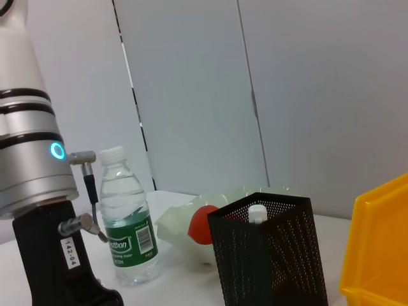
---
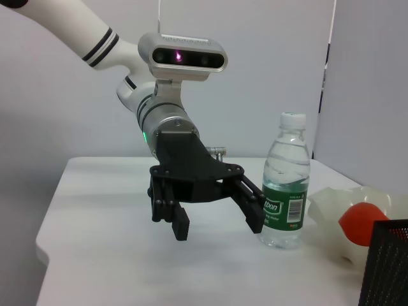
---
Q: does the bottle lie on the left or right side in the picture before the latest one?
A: left
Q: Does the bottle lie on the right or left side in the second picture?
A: right
